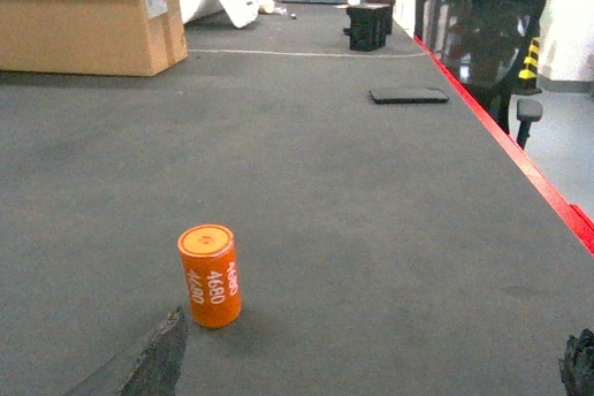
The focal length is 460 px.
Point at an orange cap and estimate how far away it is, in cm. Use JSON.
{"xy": [210, 276], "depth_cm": 37.1}
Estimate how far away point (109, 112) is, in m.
0.926
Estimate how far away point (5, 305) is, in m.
0.424
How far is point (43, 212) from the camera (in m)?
0.572
